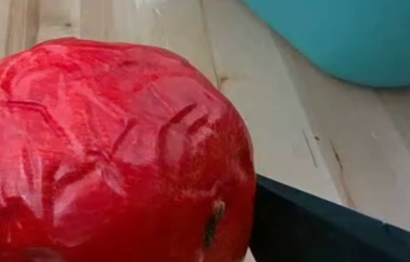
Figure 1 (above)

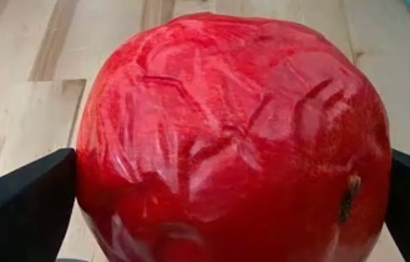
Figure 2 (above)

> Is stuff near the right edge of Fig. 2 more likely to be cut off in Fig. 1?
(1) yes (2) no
2
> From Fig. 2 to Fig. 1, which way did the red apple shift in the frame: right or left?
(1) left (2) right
1
